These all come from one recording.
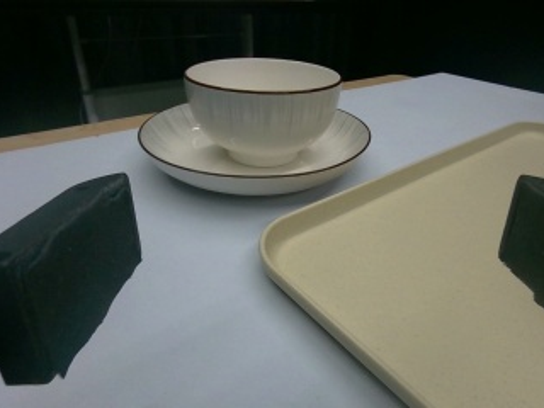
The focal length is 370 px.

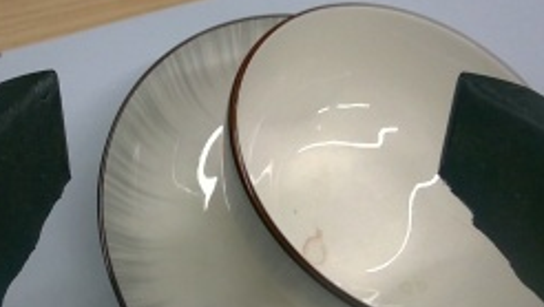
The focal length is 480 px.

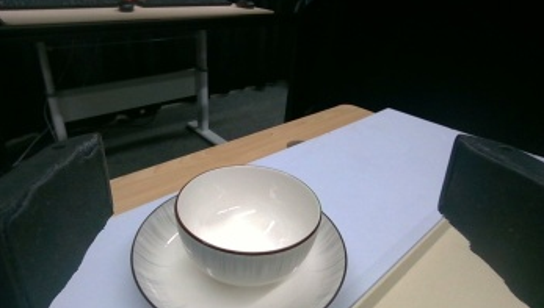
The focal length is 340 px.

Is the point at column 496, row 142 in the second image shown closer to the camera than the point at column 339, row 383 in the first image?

Yes.

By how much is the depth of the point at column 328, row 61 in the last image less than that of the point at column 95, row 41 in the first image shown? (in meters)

0.499 m.

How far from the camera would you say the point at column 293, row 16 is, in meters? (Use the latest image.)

1.439 m.

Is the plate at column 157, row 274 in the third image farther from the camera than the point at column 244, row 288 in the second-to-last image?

Yes.

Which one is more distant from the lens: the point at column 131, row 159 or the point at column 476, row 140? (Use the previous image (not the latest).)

The point at column 131, row 159.

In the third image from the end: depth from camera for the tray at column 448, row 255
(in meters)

0.201 m.

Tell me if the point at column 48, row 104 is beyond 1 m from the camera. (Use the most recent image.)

Yes.

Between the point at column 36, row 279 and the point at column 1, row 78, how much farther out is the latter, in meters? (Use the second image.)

0.035 m.

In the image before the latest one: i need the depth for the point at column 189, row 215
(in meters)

0.190 m.

